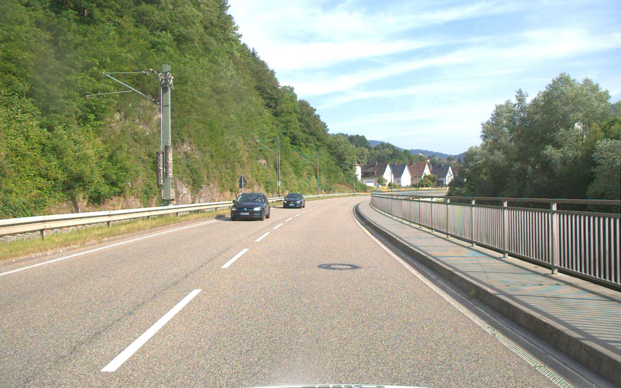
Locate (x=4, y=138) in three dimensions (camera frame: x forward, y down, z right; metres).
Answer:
(25.66, -2.46, -15.31)

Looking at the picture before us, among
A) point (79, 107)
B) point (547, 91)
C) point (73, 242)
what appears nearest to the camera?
point (73, 242)

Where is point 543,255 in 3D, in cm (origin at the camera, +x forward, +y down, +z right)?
(924, 109, 404)

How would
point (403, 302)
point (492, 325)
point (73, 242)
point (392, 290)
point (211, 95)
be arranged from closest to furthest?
point (492, 325) → point (403, 302) → point (392, 290) → point (73, 242) → point (211, 95)

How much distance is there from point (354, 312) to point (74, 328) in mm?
3357

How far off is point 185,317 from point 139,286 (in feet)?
8.03

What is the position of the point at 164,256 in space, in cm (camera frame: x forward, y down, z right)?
(1222, 147, -354)

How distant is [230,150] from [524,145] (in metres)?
36.8

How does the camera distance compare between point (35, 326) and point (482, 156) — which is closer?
point (35, 326)

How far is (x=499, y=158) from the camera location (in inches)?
2420

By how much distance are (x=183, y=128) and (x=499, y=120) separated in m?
38.1

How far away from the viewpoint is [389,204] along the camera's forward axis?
30.5 m

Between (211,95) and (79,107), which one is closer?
(79,107)

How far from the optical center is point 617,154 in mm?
33048

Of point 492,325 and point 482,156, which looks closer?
point 492,325

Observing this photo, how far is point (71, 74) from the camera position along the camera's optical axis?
116 feet

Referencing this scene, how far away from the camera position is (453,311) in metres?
6.88

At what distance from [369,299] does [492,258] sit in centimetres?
446

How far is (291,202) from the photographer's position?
50992 millimetres

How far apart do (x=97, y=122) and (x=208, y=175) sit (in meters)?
20.3

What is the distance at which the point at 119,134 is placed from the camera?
125ft

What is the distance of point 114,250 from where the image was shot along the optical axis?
1339cm

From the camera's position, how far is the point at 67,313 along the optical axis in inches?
256
